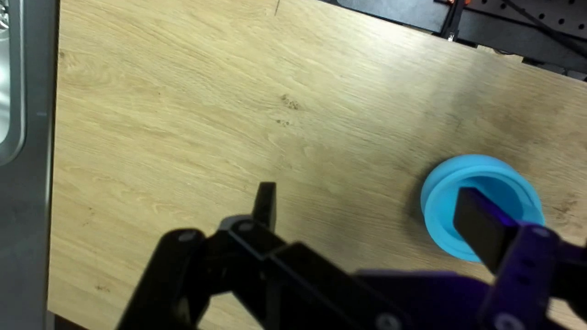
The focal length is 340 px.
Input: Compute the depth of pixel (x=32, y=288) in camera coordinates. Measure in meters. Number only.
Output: 0.634
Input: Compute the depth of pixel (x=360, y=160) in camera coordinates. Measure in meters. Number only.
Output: 0.401
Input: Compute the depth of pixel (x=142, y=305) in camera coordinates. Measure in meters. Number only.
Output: 0.081
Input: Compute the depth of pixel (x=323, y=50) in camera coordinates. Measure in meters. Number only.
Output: 0.379
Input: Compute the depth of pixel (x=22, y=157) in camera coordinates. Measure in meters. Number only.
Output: 0.554
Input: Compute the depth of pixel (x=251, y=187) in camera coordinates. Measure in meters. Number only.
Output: 0.444
